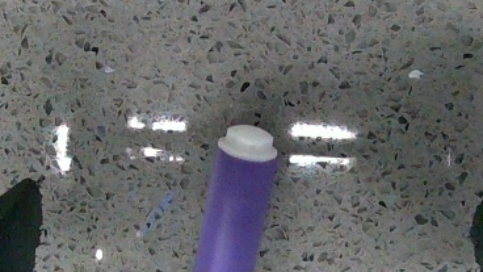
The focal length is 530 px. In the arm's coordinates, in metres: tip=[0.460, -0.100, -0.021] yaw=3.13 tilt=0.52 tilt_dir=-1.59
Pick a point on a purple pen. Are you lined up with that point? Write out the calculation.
Purple pen: pixel (227, 264)
Where the gripper would land: (242, 178)
Gap right in the picture ~ -0.003 m
Gap up in the picture ~ -0.021 m
Picture right, in the arm's axes = (cos(yaw), sin(yaw)) = (cos(3.13), sin(3.13)) = (-1.000, 0.012)
Picture up, in the arm's axes = (-sin(yaw), cos(yaw)) = (-0.012, -1.000)
Move = gap right * picture right + gap up * picture up = -0.003 * (-1.000, 0.012) + (-0.021) * (-0.012, -1.000) = (0.003, 0.021) m
Goal = tip + move = (0.460, -0.100) + (0.003, 0.021) = (0.463, -0.079) m
Length of the move = sqrt(0.003**2 + 0.021**2) = 0.021 m
Lined up (within 0.02 m)? 0.021 >= 0.02, so no
